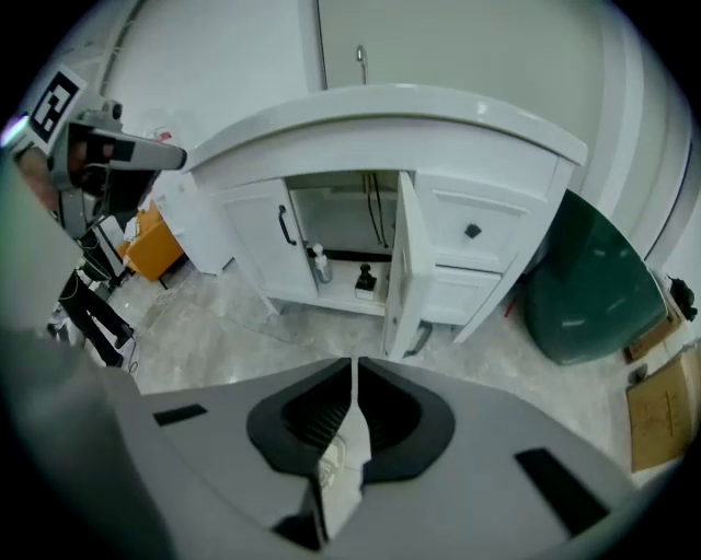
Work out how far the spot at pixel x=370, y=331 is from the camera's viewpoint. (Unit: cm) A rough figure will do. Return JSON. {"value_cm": 76}
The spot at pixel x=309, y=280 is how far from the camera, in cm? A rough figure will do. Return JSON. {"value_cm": 59}
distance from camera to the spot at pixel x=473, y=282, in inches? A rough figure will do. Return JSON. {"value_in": 16}
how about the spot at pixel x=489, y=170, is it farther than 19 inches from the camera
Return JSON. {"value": false}
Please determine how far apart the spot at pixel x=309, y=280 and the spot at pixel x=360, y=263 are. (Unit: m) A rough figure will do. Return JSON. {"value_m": 0.28}
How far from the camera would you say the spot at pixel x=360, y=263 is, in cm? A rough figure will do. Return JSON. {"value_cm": 78}
